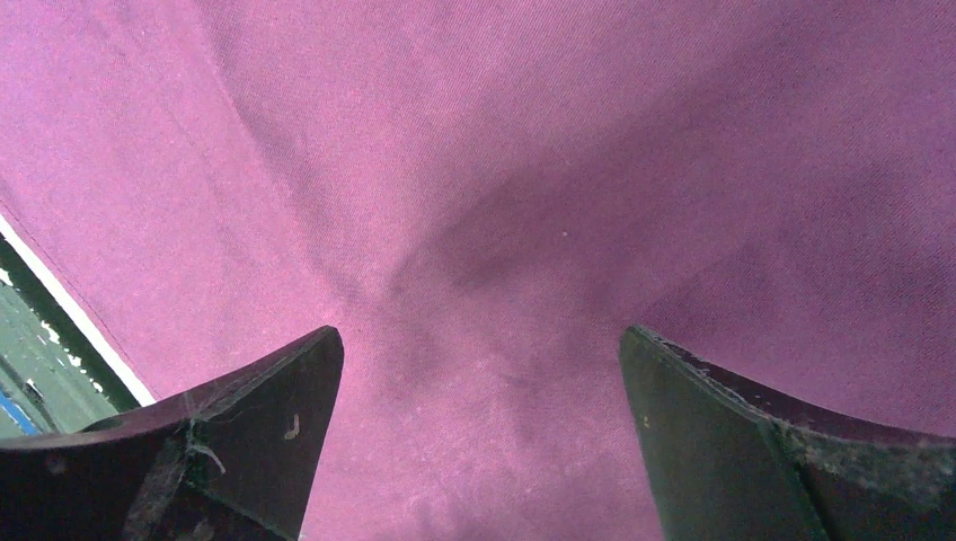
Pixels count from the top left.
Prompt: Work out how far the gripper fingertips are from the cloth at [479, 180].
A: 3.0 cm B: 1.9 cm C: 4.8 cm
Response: C

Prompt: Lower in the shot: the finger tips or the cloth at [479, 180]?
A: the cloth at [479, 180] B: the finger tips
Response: B

